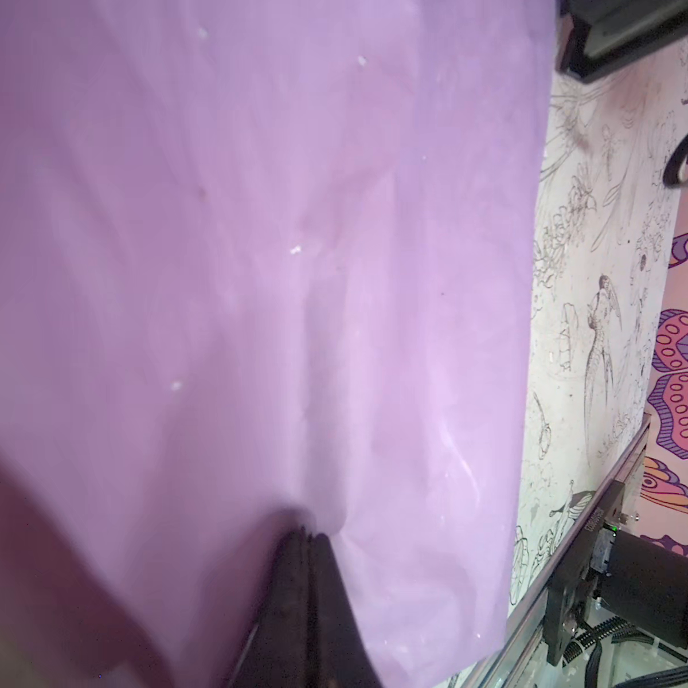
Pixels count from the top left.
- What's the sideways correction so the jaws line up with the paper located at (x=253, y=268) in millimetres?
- Around 8 millimetres left.
